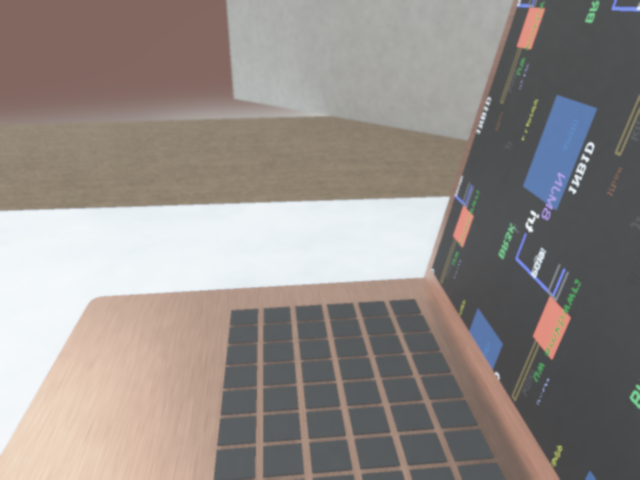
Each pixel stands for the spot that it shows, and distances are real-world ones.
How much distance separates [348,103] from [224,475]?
13.254ft

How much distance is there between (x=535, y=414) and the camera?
0.747 ft

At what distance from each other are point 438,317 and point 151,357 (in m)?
0.160

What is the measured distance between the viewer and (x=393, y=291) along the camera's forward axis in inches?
14.09

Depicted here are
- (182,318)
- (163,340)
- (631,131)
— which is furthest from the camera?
(182,318)

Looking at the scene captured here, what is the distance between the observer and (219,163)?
309.8 centimetres

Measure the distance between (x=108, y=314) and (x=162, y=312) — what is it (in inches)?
1.25

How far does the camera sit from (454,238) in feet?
1.106

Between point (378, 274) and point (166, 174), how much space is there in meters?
2.672

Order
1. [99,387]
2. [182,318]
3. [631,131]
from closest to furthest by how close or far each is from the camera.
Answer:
[631,131] → [99,387] → [182,318]

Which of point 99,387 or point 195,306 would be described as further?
point 195,306

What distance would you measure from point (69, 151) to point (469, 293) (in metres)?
3.524

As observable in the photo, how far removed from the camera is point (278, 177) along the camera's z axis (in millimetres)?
2838

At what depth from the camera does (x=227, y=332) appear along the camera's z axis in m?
0.317

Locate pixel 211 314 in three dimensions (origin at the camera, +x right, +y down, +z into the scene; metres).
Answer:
(-0.064, 0.044, 0.336)

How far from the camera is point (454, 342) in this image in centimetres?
30.4

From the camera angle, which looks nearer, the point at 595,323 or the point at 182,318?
the point at 595,323

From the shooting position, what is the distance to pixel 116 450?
23.6cm

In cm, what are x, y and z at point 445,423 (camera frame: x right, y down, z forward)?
(5.4, 7.9, 24.6)

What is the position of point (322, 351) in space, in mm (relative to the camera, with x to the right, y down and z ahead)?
(1, 58, 297)

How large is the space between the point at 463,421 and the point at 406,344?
63mm

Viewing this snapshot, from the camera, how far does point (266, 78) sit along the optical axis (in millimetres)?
4684
